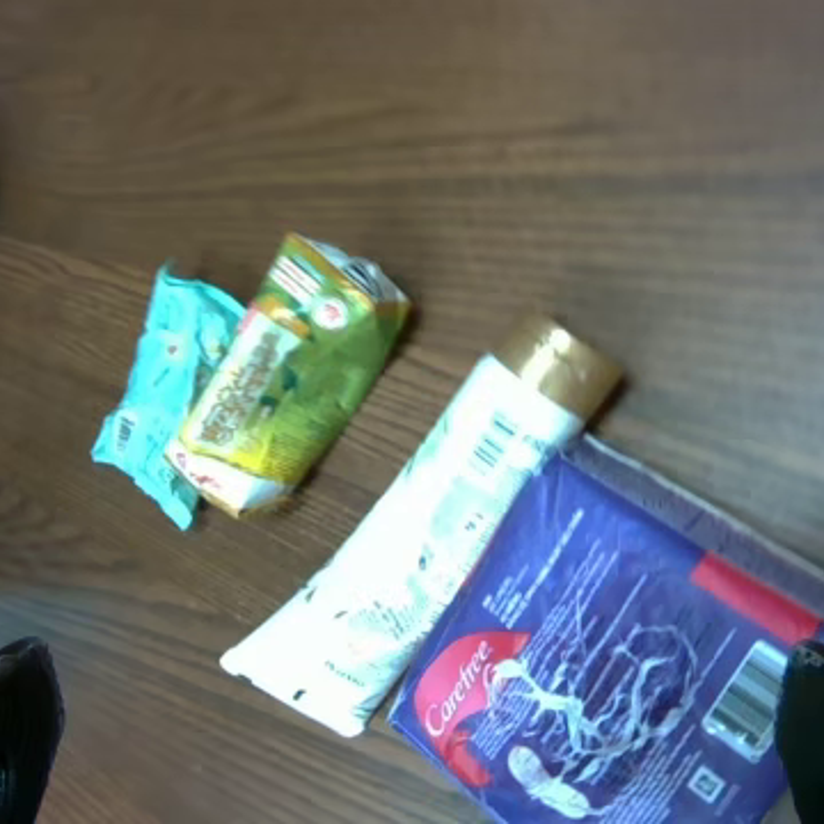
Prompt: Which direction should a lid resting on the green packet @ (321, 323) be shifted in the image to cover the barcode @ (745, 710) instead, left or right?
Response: Right.

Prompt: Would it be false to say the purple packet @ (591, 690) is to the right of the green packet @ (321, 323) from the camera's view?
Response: No.

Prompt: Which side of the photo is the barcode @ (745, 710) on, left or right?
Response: Right.

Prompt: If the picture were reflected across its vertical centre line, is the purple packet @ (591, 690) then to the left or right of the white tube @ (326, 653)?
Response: Left.

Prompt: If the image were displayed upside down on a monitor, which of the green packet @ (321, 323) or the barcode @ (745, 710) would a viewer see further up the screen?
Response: The barcode.

